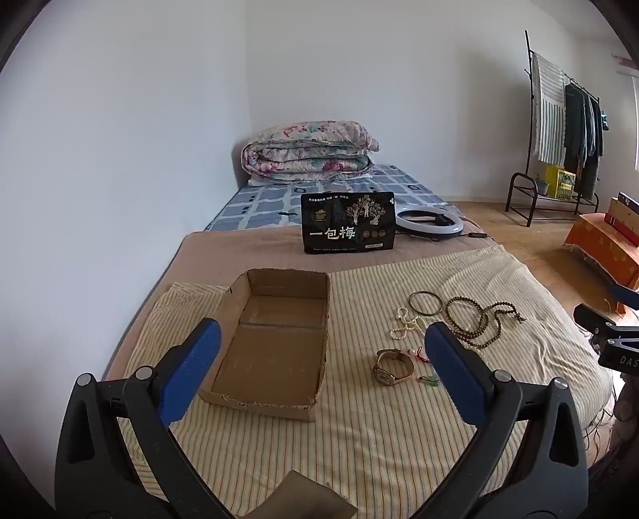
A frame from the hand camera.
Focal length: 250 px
Carrying the wristwatch to the cardboard box seen at 267,368 means a horizontal move to the left in the frame.
The move from the striped cloth seen at 382,446 to the cardboard box seen at 267,368 in camera left/right, up/down and forward/back is 15.7 cm left, 6.4 cm up and 10.9 cm forward.
the depth move for the black snack bag seen at 338,222 to reach the striped cloth seen at 382,446, relative to the camera, is closer
The move from the wristwatch seen at 387,379 to the black snack bag seen at 338,222 in camera left/right, up/down and forward/back is 4.9 cm left, 25.2 cm up and 30.1 cm forward.
